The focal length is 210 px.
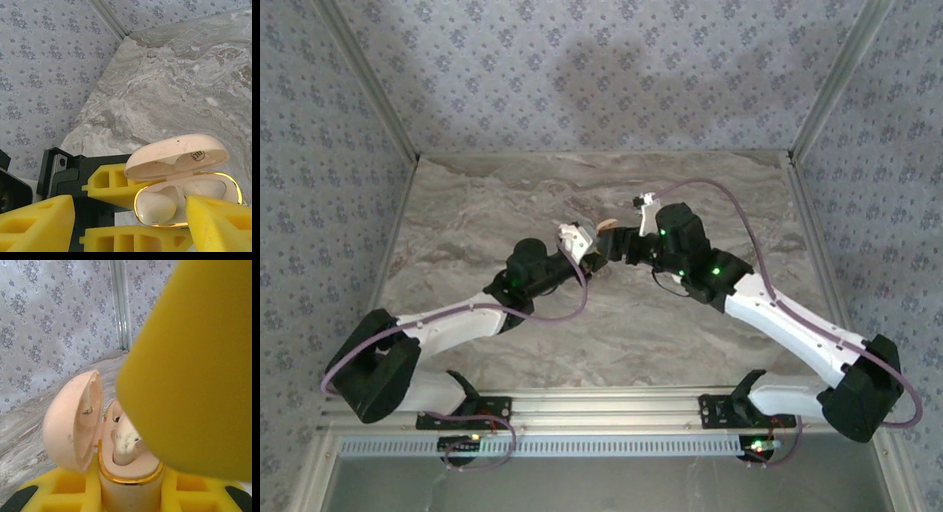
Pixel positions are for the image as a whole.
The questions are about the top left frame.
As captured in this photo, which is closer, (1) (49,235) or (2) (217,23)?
(1) (49,235)

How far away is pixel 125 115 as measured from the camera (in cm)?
55.0

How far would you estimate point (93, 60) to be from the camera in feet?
2.52

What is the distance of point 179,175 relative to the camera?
106mm

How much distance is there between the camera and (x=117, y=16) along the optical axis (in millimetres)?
761

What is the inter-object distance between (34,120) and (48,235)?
0.66 meters

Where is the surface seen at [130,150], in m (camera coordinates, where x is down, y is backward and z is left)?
(0.058, -0.478, -0.010)

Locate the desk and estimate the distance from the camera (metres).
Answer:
(197,79), 0.459 metres

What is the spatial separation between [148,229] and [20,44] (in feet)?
2.16

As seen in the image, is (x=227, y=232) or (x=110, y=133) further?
(x=110, y=133)

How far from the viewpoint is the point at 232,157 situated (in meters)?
0.33

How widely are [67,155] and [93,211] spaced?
47mm

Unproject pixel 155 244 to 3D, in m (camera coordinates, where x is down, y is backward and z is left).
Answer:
(0.063, -0.107, -0.015)

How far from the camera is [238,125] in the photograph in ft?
1.15

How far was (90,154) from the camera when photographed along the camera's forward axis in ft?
1.85

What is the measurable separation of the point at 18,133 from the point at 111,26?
51.5cm

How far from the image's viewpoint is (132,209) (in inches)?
5.51

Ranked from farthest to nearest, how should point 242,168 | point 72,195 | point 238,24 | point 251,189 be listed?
point 238,24 > point 242,168 > point 251,189 > point 72,195
